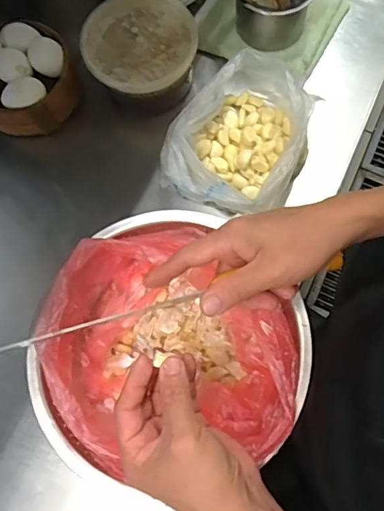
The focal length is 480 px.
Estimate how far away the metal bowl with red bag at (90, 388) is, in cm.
50.6
